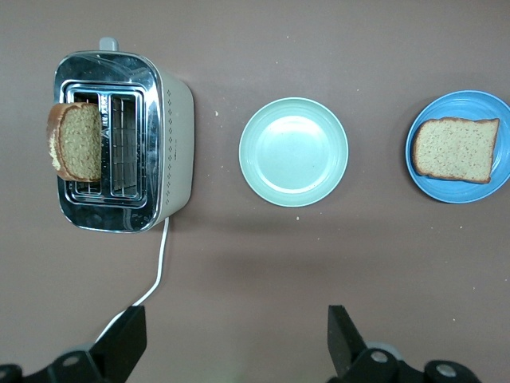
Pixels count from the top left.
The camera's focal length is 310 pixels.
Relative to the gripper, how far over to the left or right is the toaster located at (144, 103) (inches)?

5.6 in left

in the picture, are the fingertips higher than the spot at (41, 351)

yes

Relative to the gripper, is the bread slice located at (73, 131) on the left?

yes

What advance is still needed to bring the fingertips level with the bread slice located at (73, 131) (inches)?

9.6 in

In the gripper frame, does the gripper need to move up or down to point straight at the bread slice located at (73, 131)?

up

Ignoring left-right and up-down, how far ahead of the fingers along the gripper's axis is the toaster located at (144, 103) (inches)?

10.3 in

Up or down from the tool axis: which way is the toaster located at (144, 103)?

up

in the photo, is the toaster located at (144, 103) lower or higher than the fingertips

higher

